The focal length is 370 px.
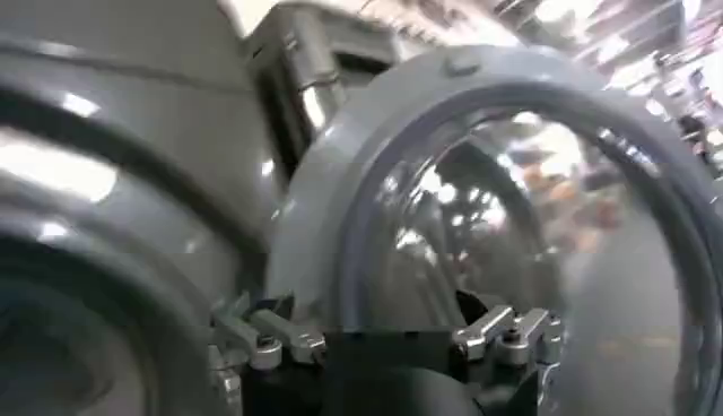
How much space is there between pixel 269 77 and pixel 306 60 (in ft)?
0.20

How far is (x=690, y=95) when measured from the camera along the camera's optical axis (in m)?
3.09

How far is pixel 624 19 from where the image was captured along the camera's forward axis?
608.1 centimetres

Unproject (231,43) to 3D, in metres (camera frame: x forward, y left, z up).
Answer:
(0.433, 0.153, 0.197)

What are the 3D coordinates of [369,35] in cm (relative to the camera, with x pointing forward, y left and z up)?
(61.5, -1.2, 29.3)

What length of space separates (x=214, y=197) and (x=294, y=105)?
20.2 cm

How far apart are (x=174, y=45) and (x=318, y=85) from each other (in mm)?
177

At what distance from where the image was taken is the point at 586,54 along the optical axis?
6.40 metres

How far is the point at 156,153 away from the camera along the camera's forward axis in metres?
0.33

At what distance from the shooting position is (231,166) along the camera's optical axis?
0.37 metres

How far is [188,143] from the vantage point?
35.2cm

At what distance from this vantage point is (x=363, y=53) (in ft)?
1.93

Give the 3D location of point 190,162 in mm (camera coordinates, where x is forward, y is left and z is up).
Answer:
(348, 161, 47)

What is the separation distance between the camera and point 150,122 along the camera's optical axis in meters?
0.34

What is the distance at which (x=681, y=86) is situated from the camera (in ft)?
10.13
